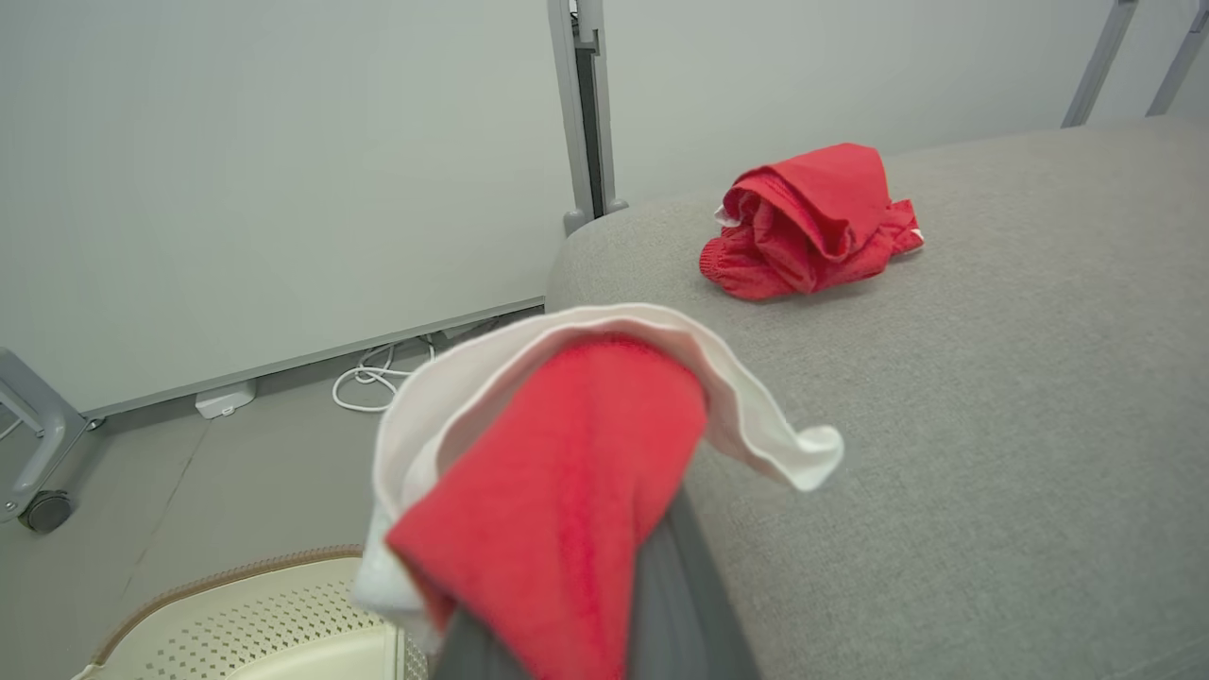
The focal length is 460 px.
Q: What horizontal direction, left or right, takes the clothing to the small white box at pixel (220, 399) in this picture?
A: left
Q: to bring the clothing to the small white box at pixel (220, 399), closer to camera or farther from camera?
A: farther
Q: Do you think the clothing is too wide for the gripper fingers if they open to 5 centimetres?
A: yes
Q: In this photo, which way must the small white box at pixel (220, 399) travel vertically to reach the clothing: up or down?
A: up
